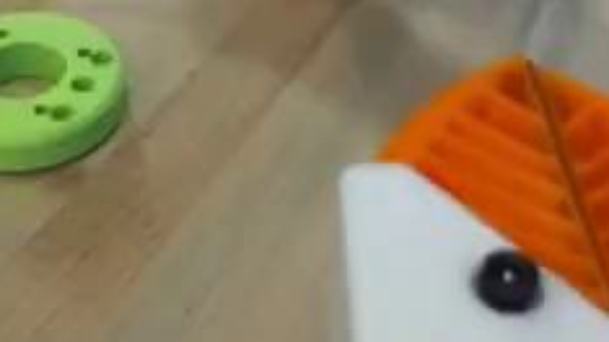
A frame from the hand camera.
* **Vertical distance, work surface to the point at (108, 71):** 2.1 cm.
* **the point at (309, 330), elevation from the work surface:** 0.0 cm.
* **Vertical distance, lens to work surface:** 28.2 cm.
